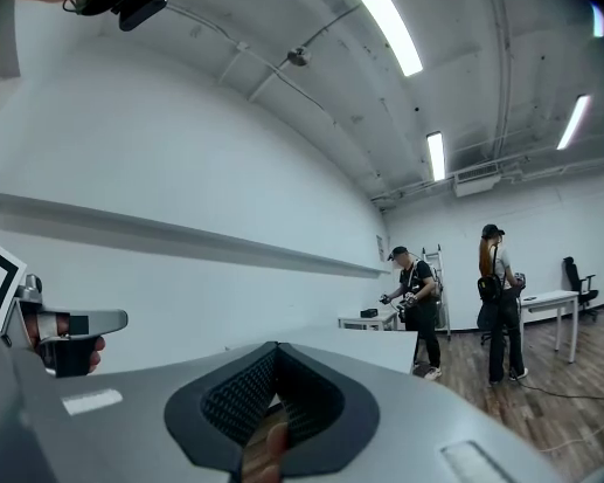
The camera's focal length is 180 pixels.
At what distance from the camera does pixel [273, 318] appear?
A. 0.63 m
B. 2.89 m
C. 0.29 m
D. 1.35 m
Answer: D. 1.35 m
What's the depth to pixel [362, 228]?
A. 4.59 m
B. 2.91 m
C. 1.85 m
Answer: B. 2.91 m
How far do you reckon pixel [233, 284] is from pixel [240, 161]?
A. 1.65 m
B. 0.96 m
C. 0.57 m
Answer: B. 0.96 m
